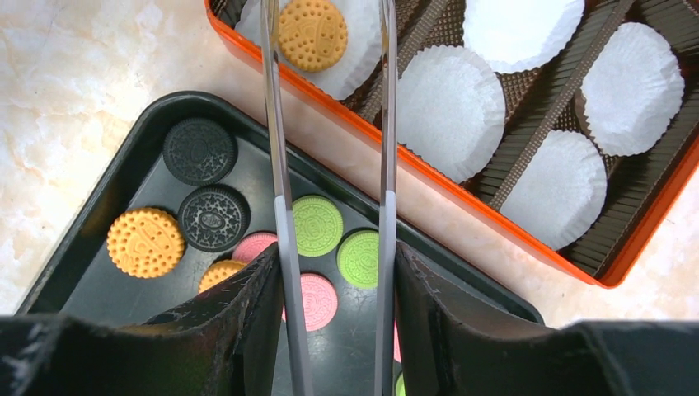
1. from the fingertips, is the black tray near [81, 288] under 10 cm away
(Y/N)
N
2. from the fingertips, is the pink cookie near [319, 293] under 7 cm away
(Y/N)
N
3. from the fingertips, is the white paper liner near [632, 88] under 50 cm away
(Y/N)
Y
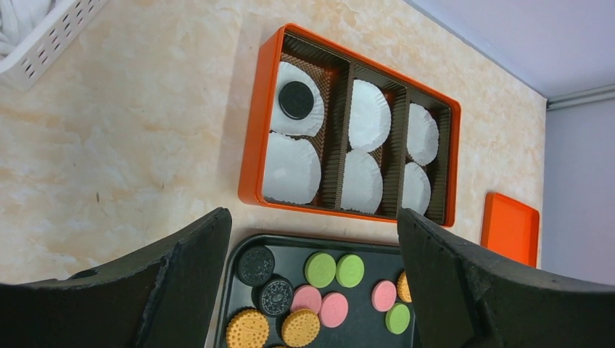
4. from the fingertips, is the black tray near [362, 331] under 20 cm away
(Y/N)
N
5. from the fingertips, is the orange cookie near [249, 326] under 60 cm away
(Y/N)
Y
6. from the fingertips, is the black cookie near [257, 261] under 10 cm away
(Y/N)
N
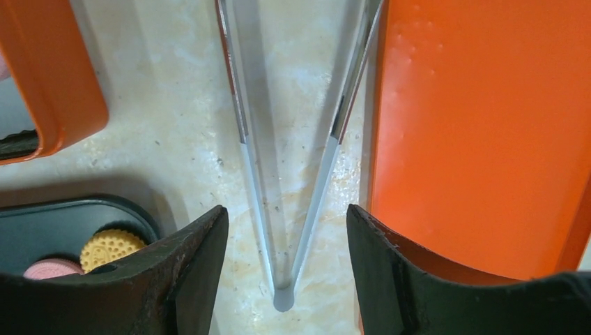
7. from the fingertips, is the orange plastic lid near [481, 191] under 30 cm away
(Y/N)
Y
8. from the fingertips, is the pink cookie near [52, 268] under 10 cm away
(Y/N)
N
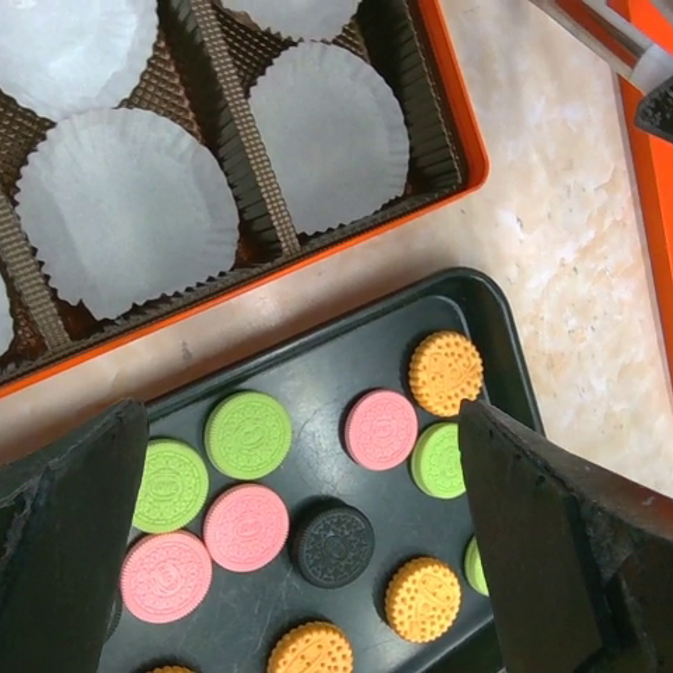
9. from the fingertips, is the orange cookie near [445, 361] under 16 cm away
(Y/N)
N
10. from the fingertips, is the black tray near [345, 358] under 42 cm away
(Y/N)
Y
